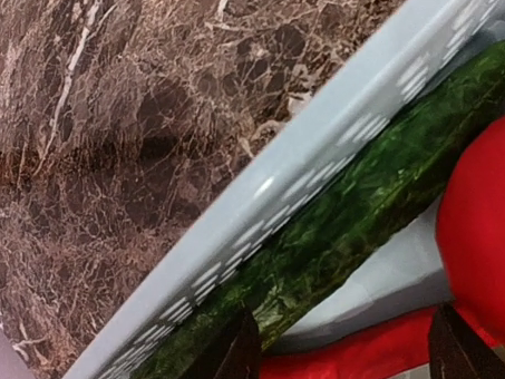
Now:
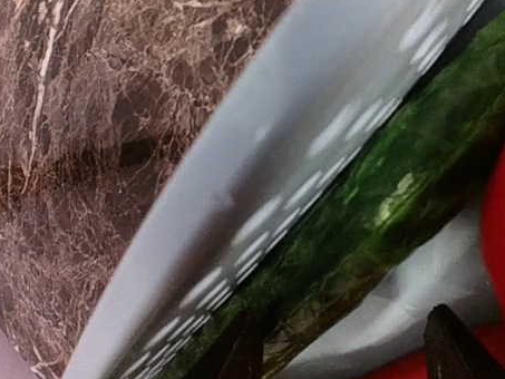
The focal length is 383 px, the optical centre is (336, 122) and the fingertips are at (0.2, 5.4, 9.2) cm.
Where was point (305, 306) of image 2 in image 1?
[302, 281]
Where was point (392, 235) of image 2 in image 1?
[381, 220]
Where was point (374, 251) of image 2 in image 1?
[365, 232]
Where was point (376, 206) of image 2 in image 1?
[368, 197]
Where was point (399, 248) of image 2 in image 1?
[384, 230]
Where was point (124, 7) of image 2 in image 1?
[158, 20]
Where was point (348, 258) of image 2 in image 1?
[343, 237]
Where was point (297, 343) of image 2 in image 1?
[289, 317]
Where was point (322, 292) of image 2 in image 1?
[318, 268]
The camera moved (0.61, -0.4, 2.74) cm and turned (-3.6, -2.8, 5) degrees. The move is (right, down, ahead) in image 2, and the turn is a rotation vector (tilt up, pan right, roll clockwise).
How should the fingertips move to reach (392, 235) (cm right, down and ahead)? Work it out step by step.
Same point in image 1: (381, 220)
Lens distortion: small
With the camera's turn undone = (381, 220) rotated by (3.6, 2.8, -5) degrees = (407, 190)
Shift in y = 190 − 235 = -45 px
Pixels from centre = 190 − 122 = 68 px
Depth = (focal length × move down − pixels from centre × move ahead) ÷ shift = (383 × (-0.4) − 68 × 2.74) ÷ (-45) = (-153.2 − 186.32) ÷ (-45) = -339.52 ÷ (-45) = 7.5 cm
Right of the camera = (x − centre x) × depth ÷ focal length = (392 − 336) × 7.5 ÷ 383 = 1.1 cm
Down from the camera = (y − centre y) × depth ÷ focal length = (235 − 122) × 7.5 ÷ 383 = 2.2 cm
From the fingertips = (right, down, depth) − fingertips = (1.1, 2.2, 7.5) − (0.2, 5.4, 9.2) = (0.9, -3.2, -1.7) cm
Between the fingers? no
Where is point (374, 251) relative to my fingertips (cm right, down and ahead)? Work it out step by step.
Same point in image 1: (365, 232)
Lens distortion: small
With the camera's turn undone = (365, 232) rotated by (3.6, 2.8, -5) degrees = (392, 203)
Shift in y = 203 − 251 = -48 px
Pixels from centre = 203 − 122 = 81 px
Depth = (focal length × move down − pixels from centre × move ahead) ÷ shift = (383 × (-0.4) − 81 × 2.74) ÷ (-48) = (-153.2 − 221.94) ÷ (-48) = -375.14 ÷ (-48) = 7.8 cm
Right of the camera = (x − centre x) × depth ÷ focal length = (374 − 336) × 7.8 ÷ 383 = 0.8 cm
Down from the camera = (y − centre y) × depth ÷ focal length = (251 − 122) × 7.8 ÷ 383 = 2.6 cm
From the fingertips = (right, down, depth) − fingertips = (0.8, 2.6, 7.8) − (0.2, 5.4, 9.2) = (0.6, -2.8, -1.4) cm
Between the fingers? no
